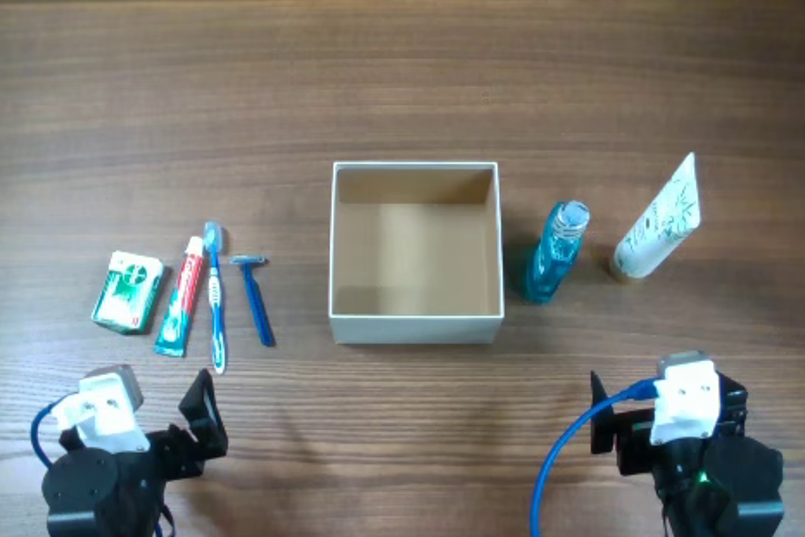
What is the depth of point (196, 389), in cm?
73.8
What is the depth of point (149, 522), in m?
0.666
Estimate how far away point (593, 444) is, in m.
0.748
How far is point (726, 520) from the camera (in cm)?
59.3
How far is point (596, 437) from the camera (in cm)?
74.0
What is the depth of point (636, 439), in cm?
71.1
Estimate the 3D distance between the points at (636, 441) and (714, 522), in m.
0.112
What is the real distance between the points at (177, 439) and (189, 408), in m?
0.030
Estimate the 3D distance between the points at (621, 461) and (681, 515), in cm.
8.3
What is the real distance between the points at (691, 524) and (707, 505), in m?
0.047
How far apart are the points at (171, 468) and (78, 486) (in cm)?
14.2
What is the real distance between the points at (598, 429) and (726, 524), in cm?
15.7
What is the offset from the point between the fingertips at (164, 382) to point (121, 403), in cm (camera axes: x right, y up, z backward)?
-4.4, -2.1, 0.0
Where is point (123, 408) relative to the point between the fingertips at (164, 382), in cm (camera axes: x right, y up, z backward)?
-4.2, -2.6, -0.2
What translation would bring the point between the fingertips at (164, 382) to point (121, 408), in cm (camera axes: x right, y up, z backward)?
-4.3, -2.6, 0.1
